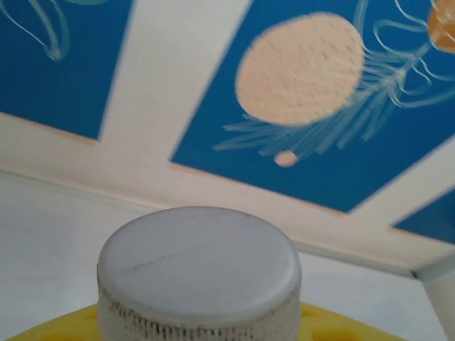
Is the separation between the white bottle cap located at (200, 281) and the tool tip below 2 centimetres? no
